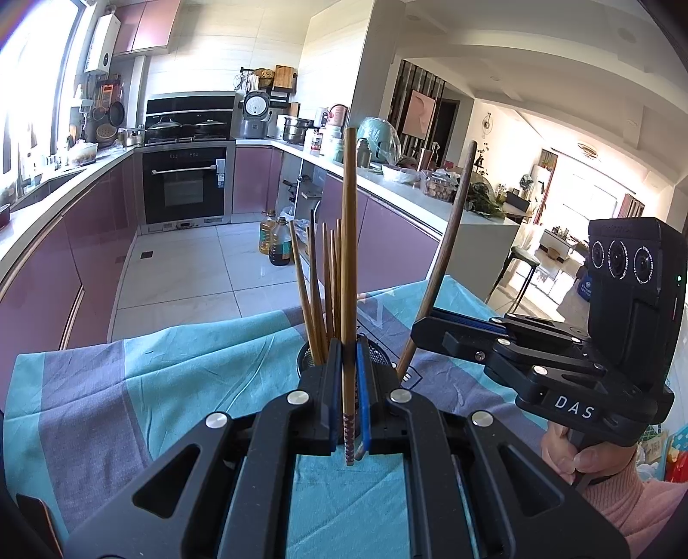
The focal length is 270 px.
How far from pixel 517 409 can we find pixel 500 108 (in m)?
5.048

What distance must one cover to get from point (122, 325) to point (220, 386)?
1.310m

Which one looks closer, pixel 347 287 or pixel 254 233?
pixel 347 287

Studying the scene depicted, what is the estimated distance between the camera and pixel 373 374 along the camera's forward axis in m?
0.089

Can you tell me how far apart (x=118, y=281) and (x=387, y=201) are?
162.3 cm

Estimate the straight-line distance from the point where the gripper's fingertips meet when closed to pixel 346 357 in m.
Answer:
0.023

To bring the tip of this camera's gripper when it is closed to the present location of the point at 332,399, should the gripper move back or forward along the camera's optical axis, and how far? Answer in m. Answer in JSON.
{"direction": "back", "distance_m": 0.057}

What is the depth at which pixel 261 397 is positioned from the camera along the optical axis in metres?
0.256

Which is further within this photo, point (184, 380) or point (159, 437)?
point (184, 380)

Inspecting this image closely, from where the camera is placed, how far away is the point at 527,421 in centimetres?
26.8

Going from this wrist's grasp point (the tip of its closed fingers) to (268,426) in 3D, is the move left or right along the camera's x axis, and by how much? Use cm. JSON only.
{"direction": "left", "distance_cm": 2.0}

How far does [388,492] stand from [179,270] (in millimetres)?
1788

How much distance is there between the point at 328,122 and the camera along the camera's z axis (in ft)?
5.254

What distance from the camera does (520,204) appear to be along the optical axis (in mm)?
2120

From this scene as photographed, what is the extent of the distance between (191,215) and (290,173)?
0.976 m

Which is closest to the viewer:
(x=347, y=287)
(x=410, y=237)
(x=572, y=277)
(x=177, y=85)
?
(x=347, y=287)

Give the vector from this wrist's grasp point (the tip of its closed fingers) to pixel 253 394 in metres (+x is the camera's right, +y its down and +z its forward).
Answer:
(-0.099, 0.093, 0.126)

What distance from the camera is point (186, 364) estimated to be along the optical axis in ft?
0.833

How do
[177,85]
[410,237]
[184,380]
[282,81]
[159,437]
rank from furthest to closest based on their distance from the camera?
1. [282,81]
2. [177,85]
3. [410,237]
4. [184,380]
5. [159,437]

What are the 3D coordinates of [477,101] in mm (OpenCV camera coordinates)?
(2166, -2865, 3233)

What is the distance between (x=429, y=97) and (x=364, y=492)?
413.8cm

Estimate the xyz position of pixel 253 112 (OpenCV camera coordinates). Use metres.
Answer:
(-0.855, -1.534, 2.016)

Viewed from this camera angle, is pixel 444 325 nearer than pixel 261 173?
Yes

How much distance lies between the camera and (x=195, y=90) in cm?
172.5

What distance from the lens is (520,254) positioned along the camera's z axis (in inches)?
69.55

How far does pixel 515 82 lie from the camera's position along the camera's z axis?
204.9cm

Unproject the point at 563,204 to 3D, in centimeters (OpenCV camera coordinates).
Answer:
(392.1, -130.5, 341.4)
